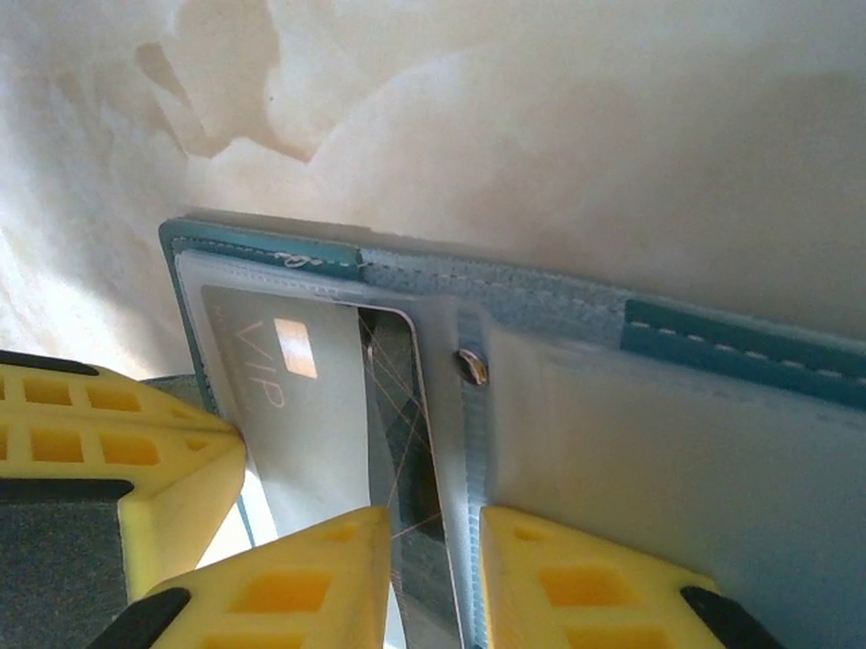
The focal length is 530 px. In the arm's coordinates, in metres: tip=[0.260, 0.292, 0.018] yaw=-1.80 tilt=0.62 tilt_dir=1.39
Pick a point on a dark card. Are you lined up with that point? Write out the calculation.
Dark card: at (399, 407)
Spot straight below the gripper: (450, 516)
Offset right in the picture ≈ -0.011 m
Offset up in the picture ≈ 0.019 m
Picture right, in the arm's axes = (cos(yaw), sin(yaw)) = (cos(-1.80), sin(-1.80)) = (-0.227, -0.974)
Picture up, in the arm's axes = (-sin(yaw), cos(yaw)) = (0.974, -0.227)
Move = offset right × picture right + offset up × picture up = -0.011 × (-0.227, -0.974) + 0.019 × (0.974, -0.227) = (0.021, 0.006) m
Goal = tip + move = (0.260, 0.292) + (0.021, 0.006) = (0.281, 0.298) m
Length of the move = √(0.021² + 0.006²) = 0.022 m
Lined up (within 0.02 m)? 0.022 ≥ 0.02, so no
